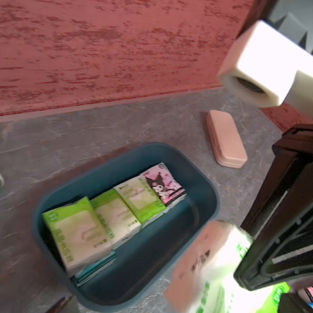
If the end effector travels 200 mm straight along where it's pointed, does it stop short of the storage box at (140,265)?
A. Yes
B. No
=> B.
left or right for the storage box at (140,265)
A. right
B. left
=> B.
